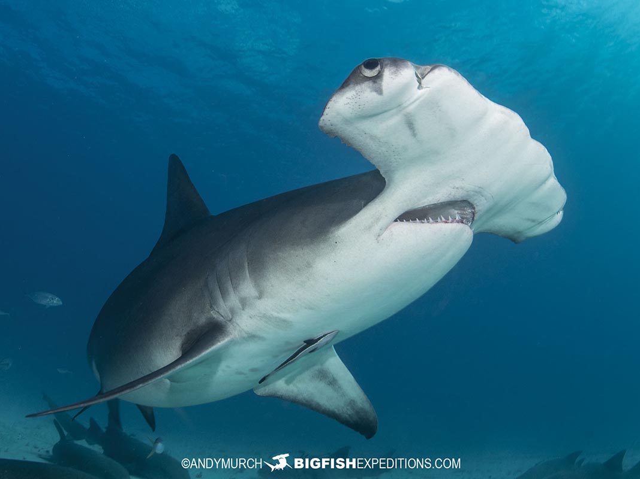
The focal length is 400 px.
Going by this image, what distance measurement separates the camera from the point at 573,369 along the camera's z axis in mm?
64404

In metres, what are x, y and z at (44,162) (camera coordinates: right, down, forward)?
(-26.98, -7.55, 39.22)

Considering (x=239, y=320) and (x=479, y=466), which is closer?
(x=239, y=320)

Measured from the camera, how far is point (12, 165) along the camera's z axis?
41296 mm

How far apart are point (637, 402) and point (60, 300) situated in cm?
6670

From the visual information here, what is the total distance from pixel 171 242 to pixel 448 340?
6559 centimetres

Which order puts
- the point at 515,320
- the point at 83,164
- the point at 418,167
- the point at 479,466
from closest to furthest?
the point at 418,167 → the point at 479,466 → the point at 83,164 → the point at 515,320

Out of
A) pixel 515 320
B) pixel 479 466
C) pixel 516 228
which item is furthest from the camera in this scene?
pixel 515 320

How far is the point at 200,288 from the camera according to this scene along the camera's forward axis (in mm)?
2561

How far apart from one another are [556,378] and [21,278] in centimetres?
9327

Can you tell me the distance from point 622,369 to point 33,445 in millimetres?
81045

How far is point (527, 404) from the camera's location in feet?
170

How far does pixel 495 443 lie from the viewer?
102ft

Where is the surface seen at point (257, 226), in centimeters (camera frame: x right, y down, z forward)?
(-37, -8, 235)

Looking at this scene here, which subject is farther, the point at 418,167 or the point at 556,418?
the point at 556,418

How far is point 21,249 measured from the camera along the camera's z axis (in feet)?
230

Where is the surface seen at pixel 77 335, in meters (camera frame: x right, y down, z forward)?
(-33.64, 13.27, 55.68)

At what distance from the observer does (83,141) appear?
111 feet

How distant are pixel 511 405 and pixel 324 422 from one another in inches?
1295

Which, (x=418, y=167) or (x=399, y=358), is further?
(x=399, y=358)

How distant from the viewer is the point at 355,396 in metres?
3.65

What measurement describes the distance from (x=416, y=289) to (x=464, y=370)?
6813 centimetres

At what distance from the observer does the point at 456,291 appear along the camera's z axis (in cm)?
4990
